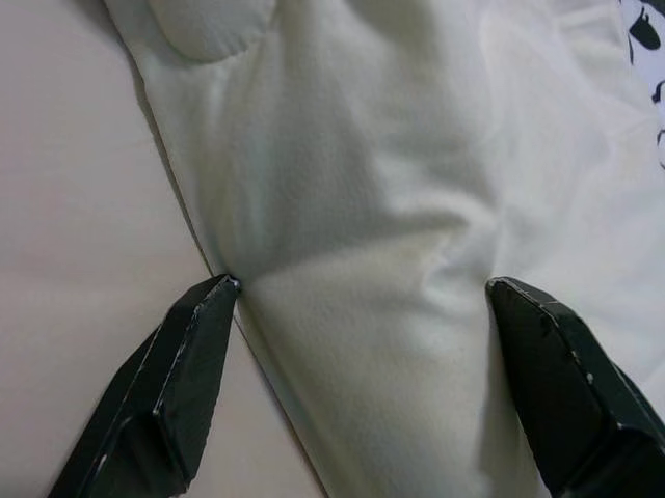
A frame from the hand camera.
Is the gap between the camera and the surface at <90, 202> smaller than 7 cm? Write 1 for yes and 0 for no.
0
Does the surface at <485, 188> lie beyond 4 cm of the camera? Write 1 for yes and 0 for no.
1
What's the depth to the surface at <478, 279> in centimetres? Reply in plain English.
The z-distance from the camera to the surface at <478, 279> is 9.9 cm.
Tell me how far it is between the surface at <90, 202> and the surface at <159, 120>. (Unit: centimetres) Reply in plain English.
The direct distance between the surface at <90, 202> and the surface at <159, 120> works out to 2.7 cm.
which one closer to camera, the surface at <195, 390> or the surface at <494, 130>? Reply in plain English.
Of the two, the surface at <195, 390> and the surface at <494, 130>, the one nearest the camera is the surface at <195, 390>.
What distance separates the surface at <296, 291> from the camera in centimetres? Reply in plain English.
The photo places the surface at <296, 291> at a depth of 9.5 cm.
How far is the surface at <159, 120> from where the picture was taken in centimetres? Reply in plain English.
From the look of it, the surface at <159, 120> is 10.8 cm from the camera.
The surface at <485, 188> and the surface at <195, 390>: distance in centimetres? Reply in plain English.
The surface at <485, 188> and the surface at <195, 390> are 7.6 cm apart.
